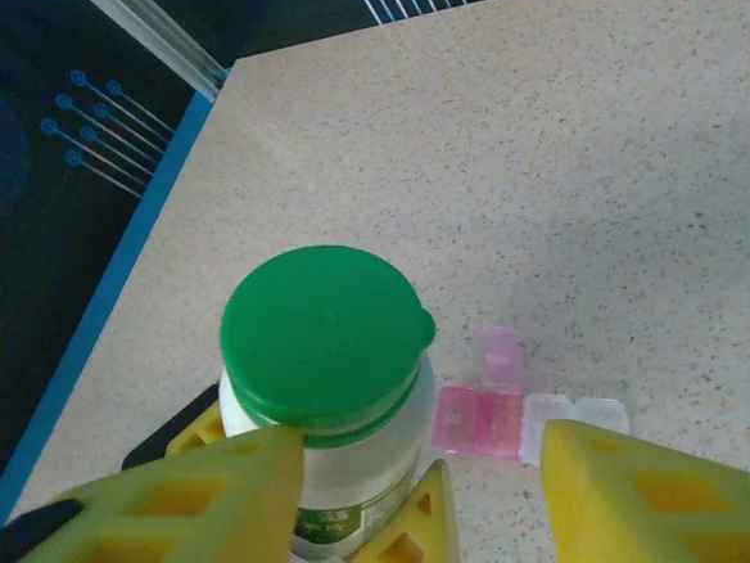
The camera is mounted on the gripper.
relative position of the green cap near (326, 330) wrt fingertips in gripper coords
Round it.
Left 2 centimetres, up 2 centimetres, forward 1 centimetre.

